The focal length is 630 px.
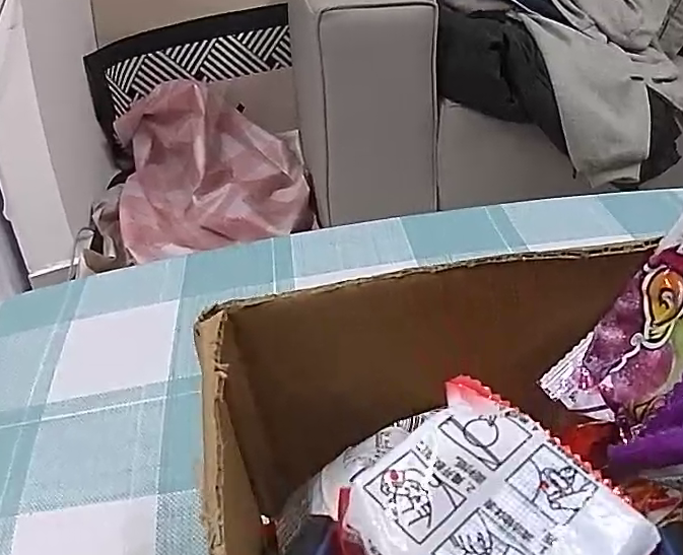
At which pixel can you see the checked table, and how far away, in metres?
[11,464], 0.302 metres

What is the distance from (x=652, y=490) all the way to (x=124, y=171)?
169.2 cm

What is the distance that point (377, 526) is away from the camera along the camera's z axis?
10.9 centimetres

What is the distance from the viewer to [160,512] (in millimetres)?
267

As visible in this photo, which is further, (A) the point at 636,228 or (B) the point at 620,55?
(B) the point at 620,55

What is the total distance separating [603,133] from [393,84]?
13.83 inches

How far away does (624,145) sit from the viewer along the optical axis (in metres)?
0.95

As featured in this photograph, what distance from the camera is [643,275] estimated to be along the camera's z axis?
17.8cm

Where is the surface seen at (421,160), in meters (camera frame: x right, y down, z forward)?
(0.131, -0.200, 1.052)

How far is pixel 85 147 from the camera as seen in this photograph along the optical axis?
146.9 centimetres

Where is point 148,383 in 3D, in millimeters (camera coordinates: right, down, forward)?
(-113, 56, 345)

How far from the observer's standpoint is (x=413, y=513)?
10.8 centimetres

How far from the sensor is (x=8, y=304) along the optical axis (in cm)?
44.1

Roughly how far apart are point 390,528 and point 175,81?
1.67 metres

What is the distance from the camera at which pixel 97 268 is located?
1.30 meters

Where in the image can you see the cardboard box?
(234,443)

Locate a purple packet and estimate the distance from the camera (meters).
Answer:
(681, 332), 0.152 meters

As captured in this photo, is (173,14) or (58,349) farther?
(173,14)

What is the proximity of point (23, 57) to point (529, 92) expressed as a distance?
0.97 meters

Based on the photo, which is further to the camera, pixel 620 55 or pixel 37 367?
pixel 620 55
